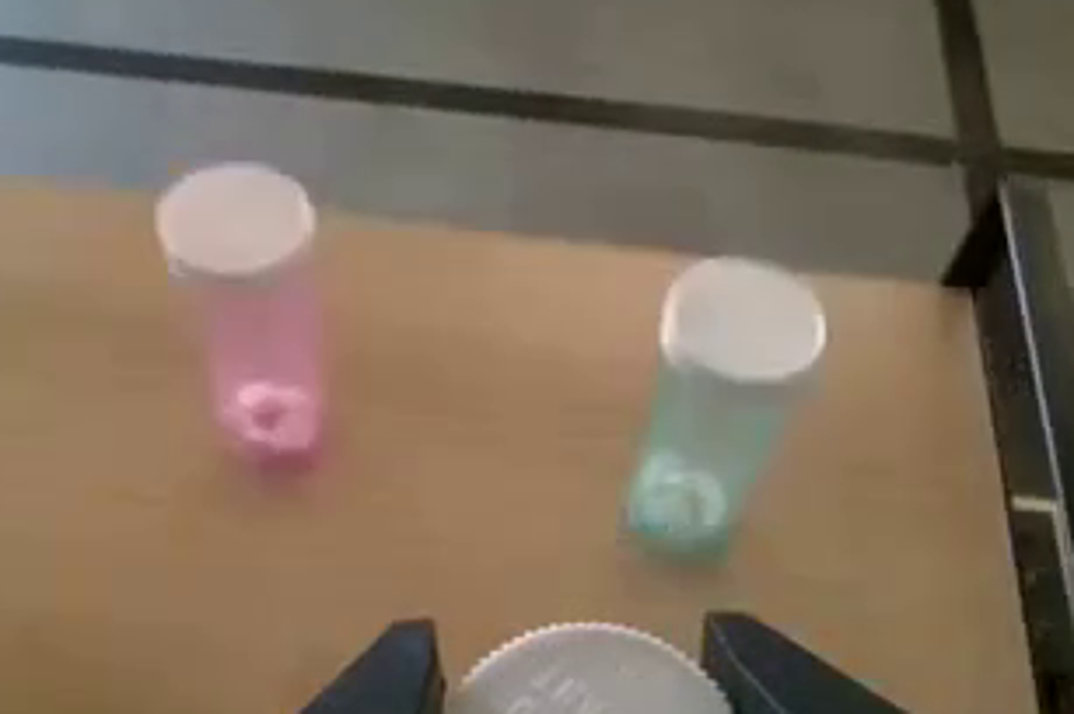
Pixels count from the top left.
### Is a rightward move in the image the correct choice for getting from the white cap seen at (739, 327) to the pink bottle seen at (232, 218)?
no

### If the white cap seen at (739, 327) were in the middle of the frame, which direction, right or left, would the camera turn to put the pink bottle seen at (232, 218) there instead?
left

